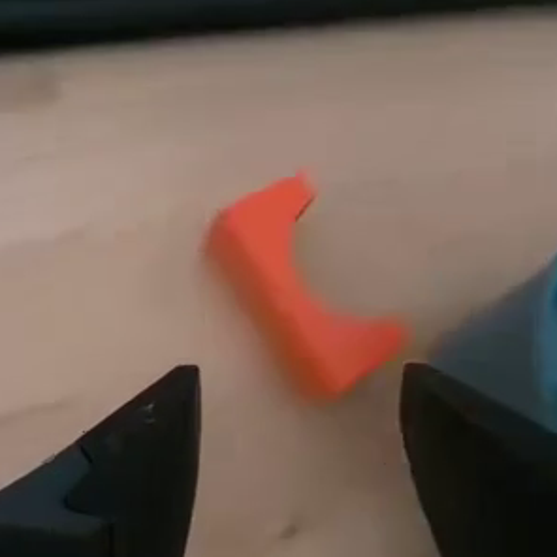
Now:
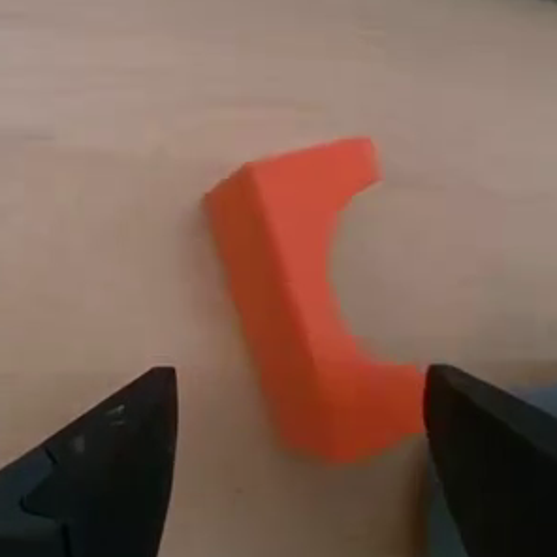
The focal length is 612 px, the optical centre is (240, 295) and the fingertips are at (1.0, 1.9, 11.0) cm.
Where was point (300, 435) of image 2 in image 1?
[305, 382]
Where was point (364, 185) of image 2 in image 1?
[305, 205]
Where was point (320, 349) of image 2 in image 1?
[303, 324]
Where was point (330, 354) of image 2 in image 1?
[310, 326]
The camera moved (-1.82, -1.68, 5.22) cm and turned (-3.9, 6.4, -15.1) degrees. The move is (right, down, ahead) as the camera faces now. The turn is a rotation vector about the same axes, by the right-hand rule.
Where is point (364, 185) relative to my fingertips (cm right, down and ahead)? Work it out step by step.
Same point in image 1: (305, 205)
Lens distortion: small
With the camera's turn undone = (305, 205) rotated by (3.9, -6.4, 15.1) degrees = (264, 175)
Disparity in x = 264 - 364 = -100 px
Pixels from centre = 264 - 240 = 24 px
Depth = (focal length × move right - pixels from centre × move ahead) / disparity = (612 × (-1.82) - 24 × 5.22) / (-100) = (-1113.84 - 125.28) / (-100) = -1239.12 / (-100) = 12.4 cm
Right of the camera = (x - centre x) × depth / focal length = (364 - 240) × 12.4 / 612 = 2.5 cm
Down from the camera = (y - centre y) × depth / focal length = (185 - 295) × 12.4 / 612 = -2.2 cm
Offset = (right, down, depth) - fingertips = (2.5, -2.2, 12.4) - (1.0, 1.9, 11.0) = (1.5, -4.1, 1.4) cm
If I closed now, would that point be between the fingertips? no
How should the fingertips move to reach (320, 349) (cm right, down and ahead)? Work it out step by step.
Same point in image 1: (303, 324)
Lens distortion: small
With the camera's turn undone = (303, 324) rotated by (3.9, -6.4, 15.1) degrees = (231, 289)
Disparity in x = 231 - 320 = -89 px
Pixels from centre = 231 - 240 = -9 px
Depth = (focal length × move right - pixels from centre × move ahead) / disparity = (612 × (-1.82) - (-9) × 5.22) / (-89) = (-1113.84 - (-46.98)) / (-89) = -1066.86 / (-89) = 12.0 cm
Right of the camera = (x - centre x) × depth / focal length = (320 - 240) × 12.0 / 612 = 1.6 cm
Down from the camera = (y - centre y) × depth / focal length = (349 - 295) × 12.0 / 612 = 1.1 cm
Offset = (right, down, depth) - fingertips = (1.6, 1.1, 12.0) - (1.0, 1.9, 11.0) = (0.6, -0.8, 1.0) cm
If I closed now, would that point be between the fingertips? maybe
